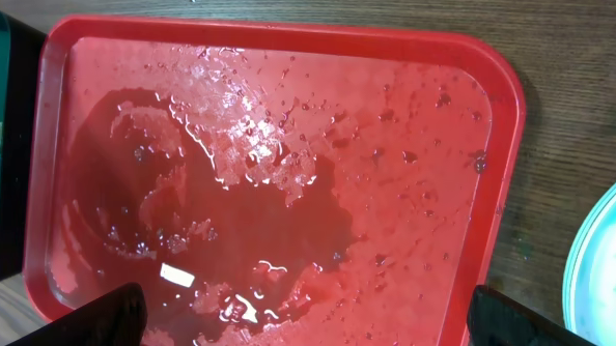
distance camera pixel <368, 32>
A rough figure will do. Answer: Around 21 cm.
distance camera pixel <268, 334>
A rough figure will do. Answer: Around 26 cm.
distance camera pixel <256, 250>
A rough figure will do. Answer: Around 26 cm.
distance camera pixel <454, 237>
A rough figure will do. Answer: Around 21 cm.
